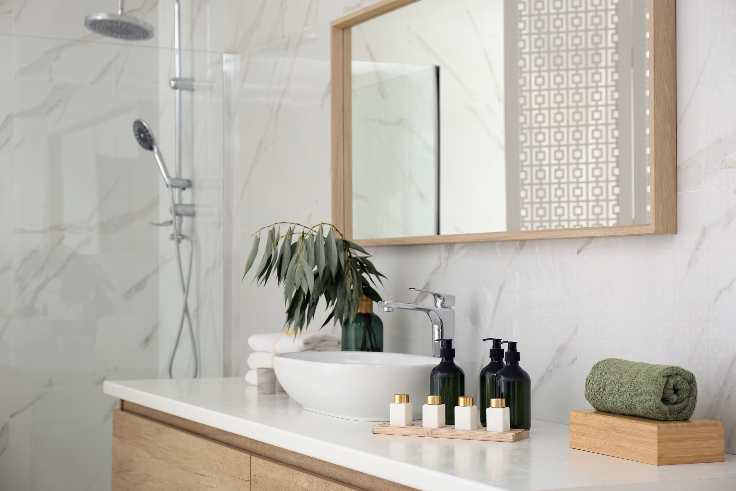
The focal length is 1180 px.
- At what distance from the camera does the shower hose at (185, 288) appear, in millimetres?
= 3949
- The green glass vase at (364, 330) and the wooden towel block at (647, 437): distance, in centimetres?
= 99.9
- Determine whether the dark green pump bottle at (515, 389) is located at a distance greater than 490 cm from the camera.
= no
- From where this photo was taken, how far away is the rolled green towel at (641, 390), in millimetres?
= 2139
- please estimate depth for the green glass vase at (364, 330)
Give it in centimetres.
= 296.4
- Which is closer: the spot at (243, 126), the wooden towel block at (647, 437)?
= wooden towel block at (647, 437)
